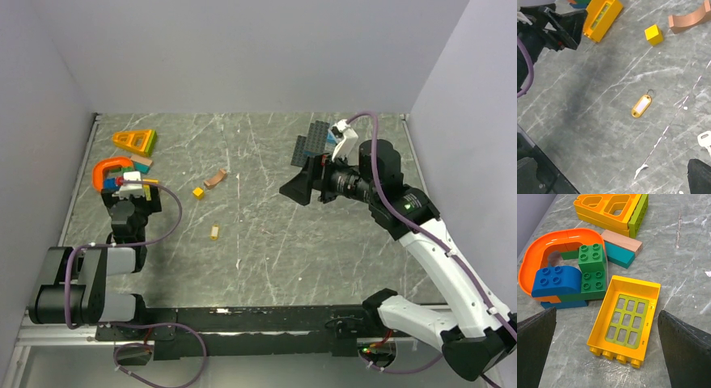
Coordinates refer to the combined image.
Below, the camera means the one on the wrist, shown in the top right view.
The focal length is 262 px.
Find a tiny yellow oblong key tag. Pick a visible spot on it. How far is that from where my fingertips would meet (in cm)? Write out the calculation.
Where the fingertips would meet: at (610, 163), depth ≈ 14.9 cm
Tiny yellow oblong key tag: at (641, 105), depth ≈ 50.0 cm
Forward = object depth - fingertip depth = 50.0 - 14.9 = 35.1 cm
Right of the fingertips ≈ 4.6 cm
Down from the fingertips ≈ -6.5 cm
Total distance = √(forward² + right² + down²) = √(35.1² + 4.6² + (-6.5)²) = 36.0 cm
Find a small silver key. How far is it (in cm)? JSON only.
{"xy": [706, 143], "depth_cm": 42.1}
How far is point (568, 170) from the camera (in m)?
0.57
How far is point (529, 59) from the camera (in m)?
0.45
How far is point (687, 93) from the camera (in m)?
0.46
